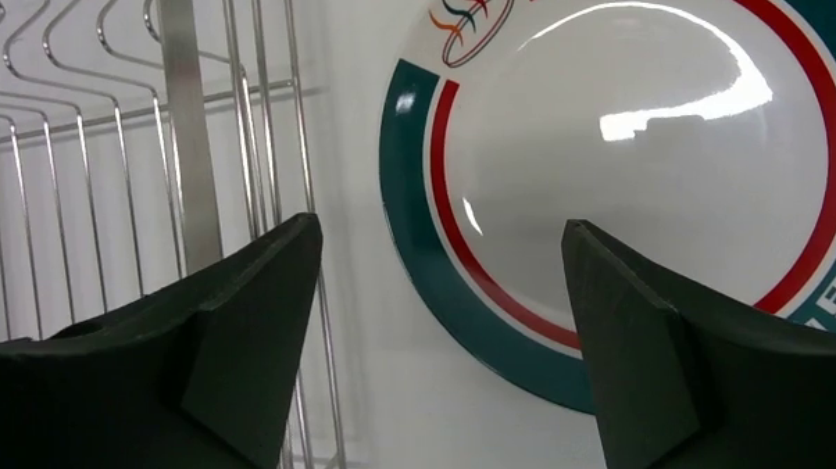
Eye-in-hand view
1. Moving the plate at 649,67 away from the photo's centre by pulling: which side is the puller on, right or left?
Right.
2. If the rack at 127,81 were slid straight up to the top edge of the photo, would it still be in the right half?
No.
3. If the camera turned toward the rack at 127,81 and badly overshot, from which edge of the view would the rack at 127,81 leave, left or right?
Right.
